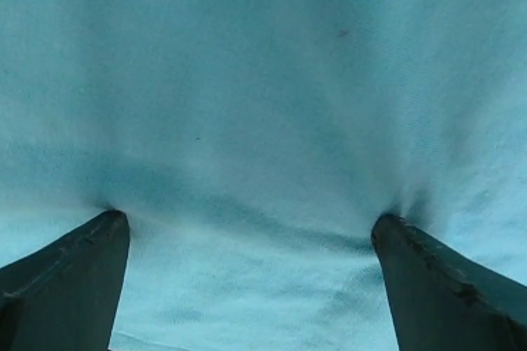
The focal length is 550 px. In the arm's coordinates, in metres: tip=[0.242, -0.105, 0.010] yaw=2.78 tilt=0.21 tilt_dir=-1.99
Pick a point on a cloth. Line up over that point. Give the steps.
Cloth: pixel (255, 34)
Where the gripper would land: (253, 227)
Error right in the picture ~ 0.001 m
Error up in the picture ~ 0.057 m
Picture right, in the arm's axes = (cos(yaw), sin(yaw)) = (cos(2.78), sin(2.78)) = (-0.935, 0.354)
Picture up, in the arm's axes = (-sin(yaw), cos(yaw)) = (-0.354, -0.935)
Move = error right * picture right + error up * picture up = 0.001 * (-0.935, 0.354) + 0.057 * (-0.354, -0.935) = (-0.021, -0.053) m
New position = tip + move = (0.242, -0.105) + (-0.021, -0.053) = (0.221, -0.158) m
Distance to move = sqrt((-0.021)**2 + (-0.053)**2) = 0.057 m
Lined up before the move (within 0.02 m)? 0.057 >= 0.02, so no
